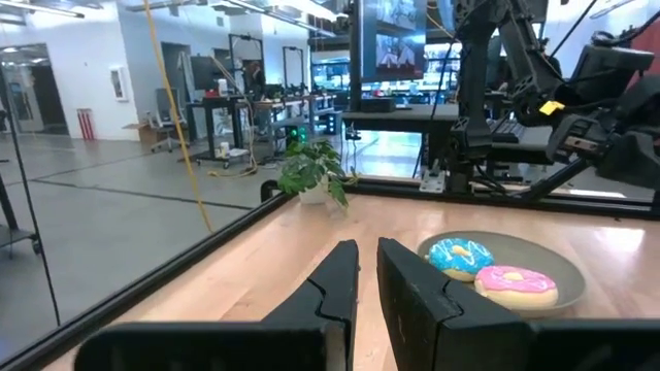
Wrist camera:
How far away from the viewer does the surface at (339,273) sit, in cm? ~7.8 centimeters
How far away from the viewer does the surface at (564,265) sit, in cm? ~44.1 centimeters
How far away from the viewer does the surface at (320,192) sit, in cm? ~70.7 centimeters
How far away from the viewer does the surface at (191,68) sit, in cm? ~432.3 centimeters
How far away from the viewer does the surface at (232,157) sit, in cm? ~405.3 centimeters
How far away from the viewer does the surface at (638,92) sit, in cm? ~38.5 centimeters
